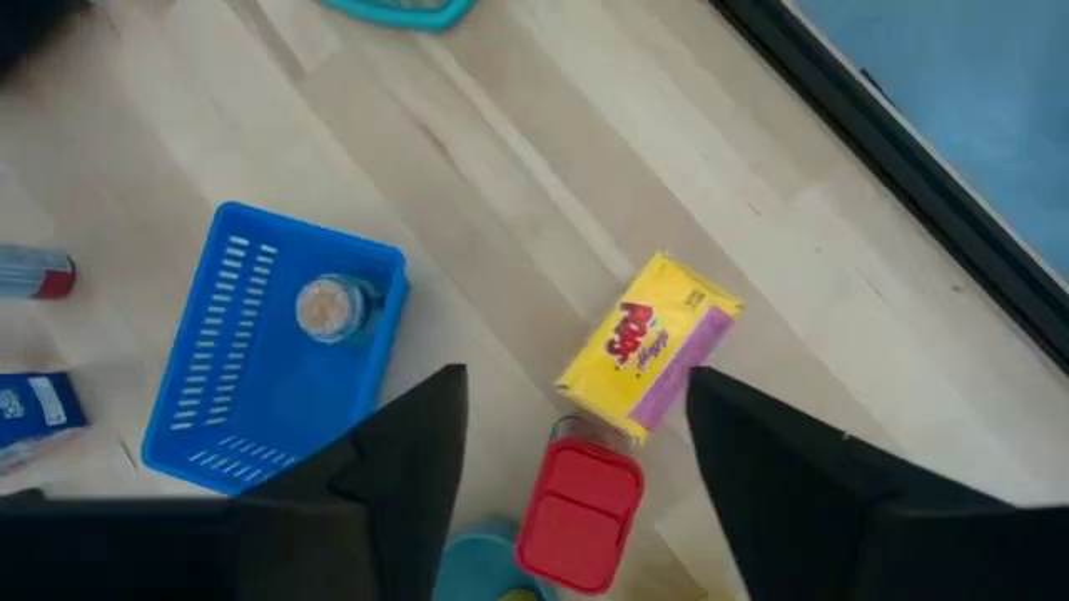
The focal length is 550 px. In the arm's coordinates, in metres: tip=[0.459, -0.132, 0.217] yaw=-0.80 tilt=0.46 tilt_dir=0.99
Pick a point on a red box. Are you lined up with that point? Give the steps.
Red box: at (588, 489)
Spot straight below the gripper: (587, 370)
Gap right in the image ≈ 0.000 m
Gap up in the image ≈ -0.057 m
Image right, in the arm's axes = (cos(yaw), sin(yaw)) = (cos(-0.80), sin(-0.80)) = (0.697, -0.717)
Image up, in the arm's axes = (-sin(yaw), cos(yaw)) = (0.717, 0.697)
Move = gap right × image right + gap up × image up = 0.000 × (0.697, -0.717) + (-0.057) × (0.717, 0.697) = (-0.041, -0.040) m
Target = tip + move = (0.459, -0.132) + (-0.041, -0.040) = (0.418, -0.172) m
Distance to move = √((-0.041)² + (-0.040)²) = 0.057 m
Lined up (within 0.02 m)? 0.057 ≥ 0.02, so no
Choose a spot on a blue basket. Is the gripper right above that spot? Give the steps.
Blue basket: at (264, 391)
Spot straight below the gripper: (587, 370)
Gap right in the image ≈ -0.209 m
Gap up in the image ≈ -0.021 m
Image right, in the arm's axes = (cos(yaw), sin(yaw)) = (cos(-0.80), sin(-0.80)) = (0.697, -0.717)
Image up, in the arm's axes = (-sin(yaw), cos(yaw)) = (0.717, 0.697)
Move = gap right × image right + gap up × image up = -0.209 × (0.697, -0.717) + (-0.021) × (0.717, 0.697) = (-0.161, 0.135) m
Target = tip + move = (0.459, -0.132) + (-0.161, 0.135) = (0.298, 0.003) m
Distance to move = √((-0.161)² + 0.135²) = 0.210 m
Lined up (within 0.02 m)? 0.210 ≥ 0.02, so no
